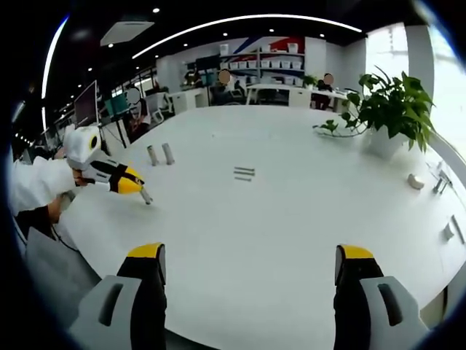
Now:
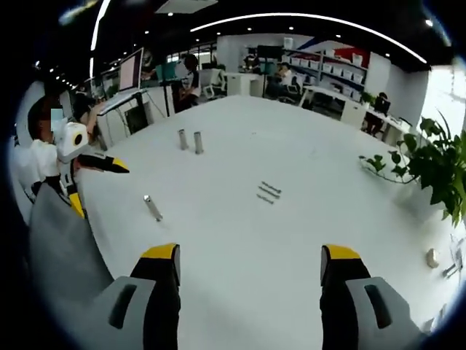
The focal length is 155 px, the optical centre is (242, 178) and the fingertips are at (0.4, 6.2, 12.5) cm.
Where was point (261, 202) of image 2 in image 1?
[239, 182]
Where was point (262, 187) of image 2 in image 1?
[237, 171]
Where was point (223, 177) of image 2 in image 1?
[199, 174]
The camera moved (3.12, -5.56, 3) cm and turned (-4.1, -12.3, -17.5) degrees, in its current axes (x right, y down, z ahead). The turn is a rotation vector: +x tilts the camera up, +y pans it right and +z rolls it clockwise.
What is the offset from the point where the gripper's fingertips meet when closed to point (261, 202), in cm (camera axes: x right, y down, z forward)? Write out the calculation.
In image 1: (239, 182)
Lens distortion: small
Without the rotation = (239, 182) rotated by (4.1, 12.3, 17.5) degrees = (273, 175)
Parallax in y = 175 - 202 = -27 px
Pixels from centre = 175 - 178 = -3 px
Depth = (focal length * move down - pixels from centre * move ahead) / parallax = (155 * (-5.56) - (-3) * 3) / (-27) = (-861.8 - (-9)) / (-27) = -852.8 / (-27) = 31.6 cm
Right of the camera: about 4.0 cm
Down from the camera: about 5.0 cm
From the fingertips = (right, down, depth) - fingertips = (4.0, 5.0, 31.6) - (0.4, 6.2, 12.5) = (3.6, -1.2, 19.1) cm
Between the fingers? no
